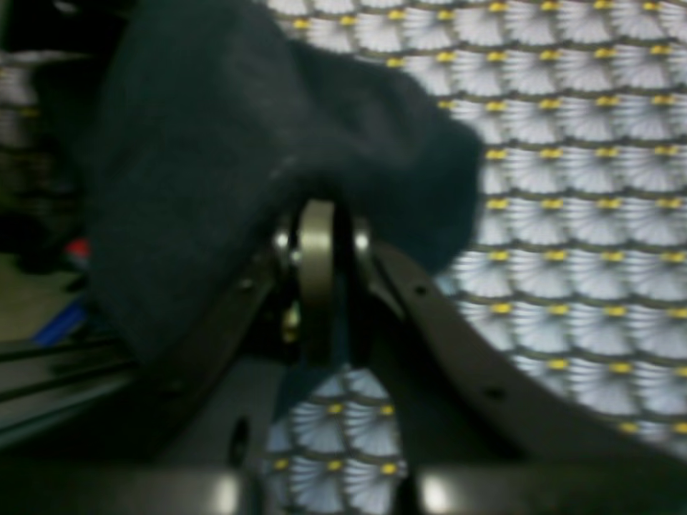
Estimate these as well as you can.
Please tell me the depth of the spot at pixel 160,375 as seen from the camera. Use inches. Just the number. Answer: 2.4
Tell me how far into the scene the spot at pixel 581,312 sits, measured from the camera. Use inches. Just the number. Answer: 7.9
how much deeper in the frame is the spot at pixel 34,169 than the spot at pixel 572,360
Use inches. Just the number. Answer: 1.4
Calculate the distance from the spot at pixel 553,204 to the spot at pixel 581,312. Use inches. Just the number. Answer: 2.2
Work out how far the spot at pixel 640,194 is from the camera's viewpoint. Use inches. Just the number. Answer: 8.1
The spot at pixel 553,204 is how far from the camera? Use inches. Just the number. Answer: 8.2
